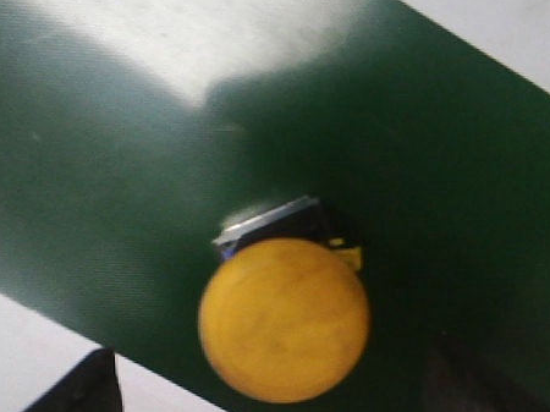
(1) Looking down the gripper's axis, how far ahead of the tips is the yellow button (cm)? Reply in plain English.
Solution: The remaining forward travel before the fingers are even with the yellow button is 3.5cm.
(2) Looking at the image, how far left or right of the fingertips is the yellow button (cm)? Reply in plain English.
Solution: With respect to the gripper tips, the lateral displacement of the yellow button is 0.1cm to the right.
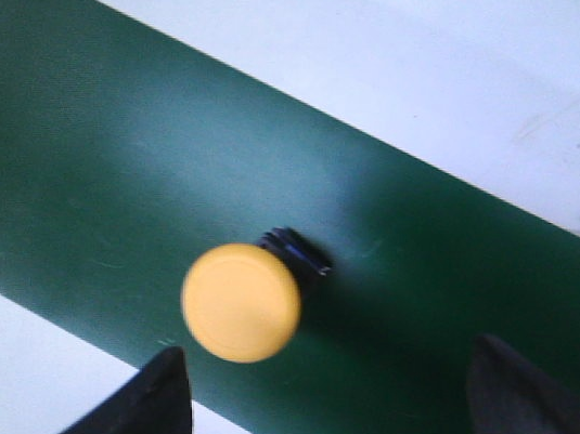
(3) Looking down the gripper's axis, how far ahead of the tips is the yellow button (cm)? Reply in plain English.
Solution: The remaining forward travel before the fingers are even with the yellow button is 4.8cm.
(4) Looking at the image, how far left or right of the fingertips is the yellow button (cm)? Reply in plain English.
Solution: With respect to the gripper tips, the lateral displacement of the yellow button is 2.9cm to the left.
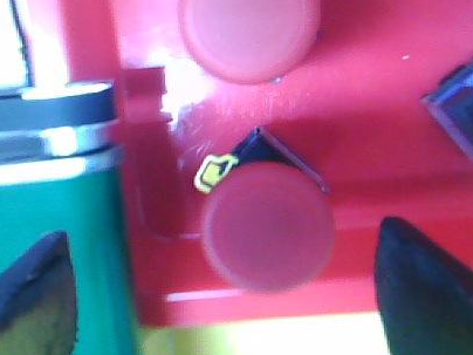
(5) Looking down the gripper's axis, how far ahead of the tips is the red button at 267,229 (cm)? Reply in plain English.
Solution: The remaining forward travel before the fingers are even with the red button at 267,229 is 4.2cm.
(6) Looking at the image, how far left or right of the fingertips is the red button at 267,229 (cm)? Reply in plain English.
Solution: With respect to the gripper tips, the lateral displacement of the red button at 267,229 is 1.0cm to the right.
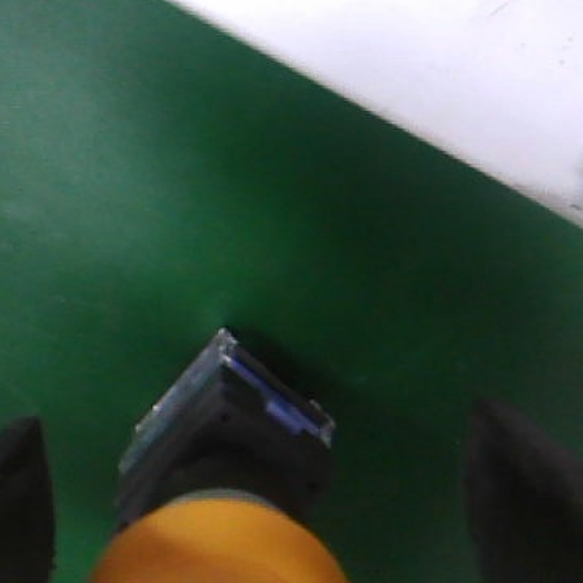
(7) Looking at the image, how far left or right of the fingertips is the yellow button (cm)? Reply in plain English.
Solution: With respect to the gripper tips, the lateral displacement of the yellow button is 0.8cm to the left.
